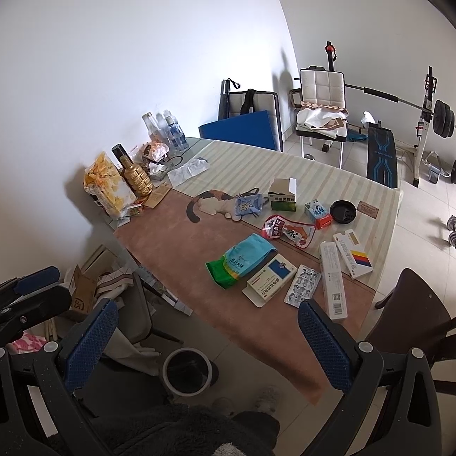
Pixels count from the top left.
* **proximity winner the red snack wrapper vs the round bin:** the red snack wrapper
